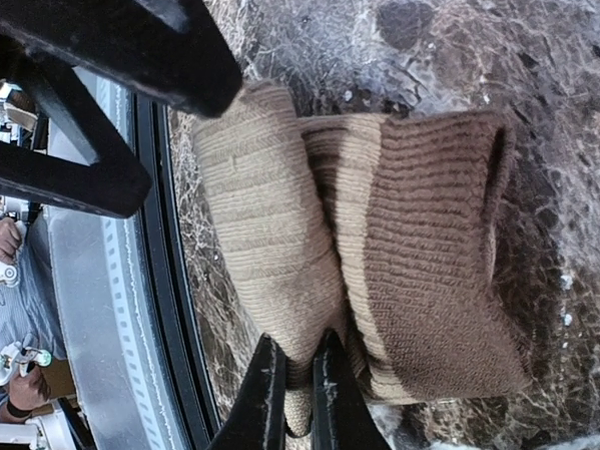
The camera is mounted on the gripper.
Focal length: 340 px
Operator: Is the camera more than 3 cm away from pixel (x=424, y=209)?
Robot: Yes.
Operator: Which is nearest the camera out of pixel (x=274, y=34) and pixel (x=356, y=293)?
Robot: pixel (x=356, y=293)
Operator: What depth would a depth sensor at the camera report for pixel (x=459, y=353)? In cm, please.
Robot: 6.4
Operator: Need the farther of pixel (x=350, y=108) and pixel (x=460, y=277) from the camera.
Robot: pixel (x=350, y=108)
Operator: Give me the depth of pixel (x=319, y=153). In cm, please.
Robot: 7.7
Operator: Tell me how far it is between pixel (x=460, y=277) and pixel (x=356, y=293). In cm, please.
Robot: 2.4
